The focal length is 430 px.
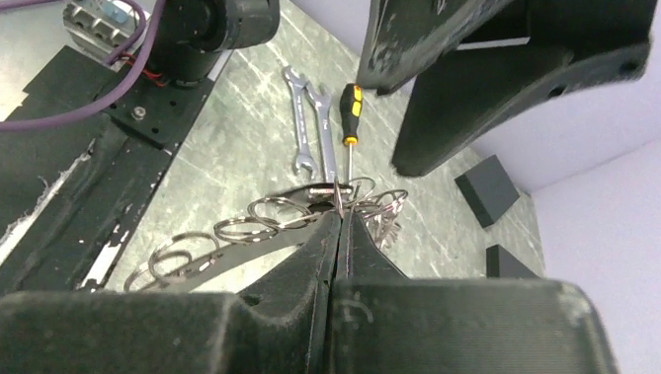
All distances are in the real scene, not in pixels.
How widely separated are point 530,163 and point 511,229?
17.6cm

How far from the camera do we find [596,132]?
0.791m

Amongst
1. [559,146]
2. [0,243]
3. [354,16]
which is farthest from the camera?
[559,146]

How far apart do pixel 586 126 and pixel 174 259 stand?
0.765 metres

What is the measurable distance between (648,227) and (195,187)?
746 mm

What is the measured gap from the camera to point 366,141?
0.627 m

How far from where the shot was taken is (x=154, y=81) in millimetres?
429

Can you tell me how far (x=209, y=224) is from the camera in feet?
1.371

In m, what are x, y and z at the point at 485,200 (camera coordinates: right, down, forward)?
(0.271, 0.024, 0.732)

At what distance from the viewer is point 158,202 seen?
0.396m

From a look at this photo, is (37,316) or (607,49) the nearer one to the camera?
(37,316)

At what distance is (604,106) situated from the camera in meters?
0.739

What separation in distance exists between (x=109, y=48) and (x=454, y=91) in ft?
1.211

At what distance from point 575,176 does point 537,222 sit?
0.421 feet

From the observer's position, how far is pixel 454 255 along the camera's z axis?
2.127 ft

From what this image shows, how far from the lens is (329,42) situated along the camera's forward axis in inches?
26.84

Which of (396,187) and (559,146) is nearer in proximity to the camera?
(396,187)

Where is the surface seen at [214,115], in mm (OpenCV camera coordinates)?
(-126, -78, 476)

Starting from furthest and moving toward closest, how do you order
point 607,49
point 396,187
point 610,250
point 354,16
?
point 610,250 → point 354,16 → point 396,187 → point 607,49

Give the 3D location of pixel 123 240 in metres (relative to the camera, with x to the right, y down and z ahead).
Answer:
(-0.168, 0.043, 0.363)

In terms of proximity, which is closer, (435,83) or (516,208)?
(435,83)

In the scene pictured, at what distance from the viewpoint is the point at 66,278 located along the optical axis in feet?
1.071

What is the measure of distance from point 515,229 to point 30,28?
0.787 m
